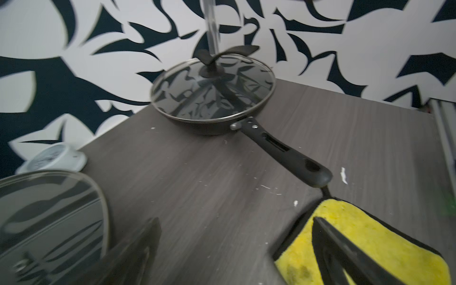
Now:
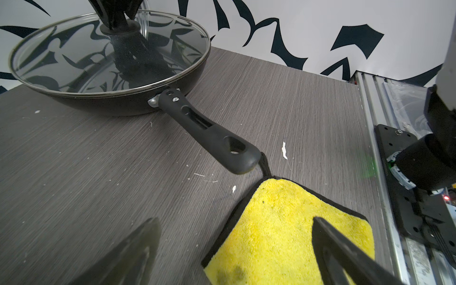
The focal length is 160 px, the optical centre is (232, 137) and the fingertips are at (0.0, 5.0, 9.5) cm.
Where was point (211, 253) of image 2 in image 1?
[281, 250]
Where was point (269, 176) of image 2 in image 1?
[329, 197]
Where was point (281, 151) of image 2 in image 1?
[340, 175]
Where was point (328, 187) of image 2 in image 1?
[393, 217]
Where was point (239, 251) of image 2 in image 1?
[305, 254]
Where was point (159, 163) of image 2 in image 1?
[233, 173]
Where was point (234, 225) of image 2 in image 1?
[299, 232]
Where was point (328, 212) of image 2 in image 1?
[394, 240]
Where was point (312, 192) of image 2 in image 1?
[375, 219]
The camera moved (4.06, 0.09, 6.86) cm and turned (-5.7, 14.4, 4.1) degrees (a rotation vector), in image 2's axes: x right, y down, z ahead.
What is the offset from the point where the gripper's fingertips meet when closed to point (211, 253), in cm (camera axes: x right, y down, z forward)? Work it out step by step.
Same point in image 1: (281, 250)
Lens distortion: small
With the camera's turn undone = (281, 250) rotated by (5.7, -14.4, -4.1) degrees = (244, 221)
Shift in x = 244 - 211 = 33 px
Pixels from centre = 244 - 232 = 12 px
Depth = (focal length · move right - pixels from centre · move ahead) / shift = (160 · 4.06 - 12 · 6.86) / 33 = (649.6 - 82.32) / 33 = 567.28 / 33 = 17.2 cm
Right of the camera ≈ -2.3 cm
Down from the camera ≈ 11.7 cm
From the fingertips = (right, down, depth) - fingertips = (-2.3, 11.7, 17.2) - (0.0, 5.0, 9.5) = (-2.3, 6.7, 7.7) cm
Between the fingers? no
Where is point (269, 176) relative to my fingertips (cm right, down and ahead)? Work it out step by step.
Same point in image 1: (329, 197)
Lens distortion: small, but non-square pixels can throw off triangulation
Estimated depth ≈ 23.9 cm
Right of the camera ≈ 5.5 cm
Down from the camera ≈ 5.5 cm
From the fingertips = (right, down, depth) - fingertips = (5.5, 5.5, 23.9) - (0.0, 5.0, 9.5) = (5.5, 0.5, 14.4) cm
Between the fingers? no
